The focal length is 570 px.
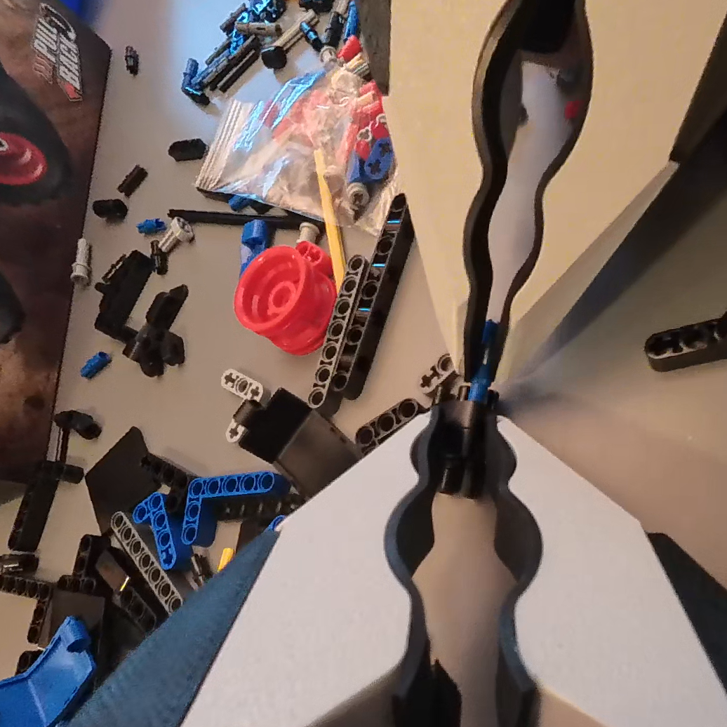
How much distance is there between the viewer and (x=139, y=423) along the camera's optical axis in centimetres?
25.3

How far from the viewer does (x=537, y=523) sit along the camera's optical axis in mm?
88

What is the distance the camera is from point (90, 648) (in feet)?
0.667

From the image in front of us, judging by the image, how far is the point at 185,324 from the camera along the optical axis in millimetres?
261

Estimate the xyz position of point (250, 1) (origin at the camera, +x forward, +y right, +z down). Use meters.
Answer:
(0.318, -0.045, -0.160)

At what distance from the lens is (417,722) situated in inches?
5.20

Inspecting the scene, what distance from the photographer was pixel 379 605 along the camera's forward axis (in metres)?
0.076

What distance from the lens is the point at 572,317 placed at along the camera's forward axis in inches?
6.24

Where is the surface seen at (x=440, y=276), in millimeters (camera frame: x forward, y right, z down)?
(140, 20, -19)

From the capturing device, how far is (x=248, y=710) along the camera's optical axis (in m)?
0.063

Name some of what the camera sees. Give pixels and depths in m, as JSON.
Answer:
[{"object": "black connector", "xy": [459, 446], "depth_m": 0.148}]
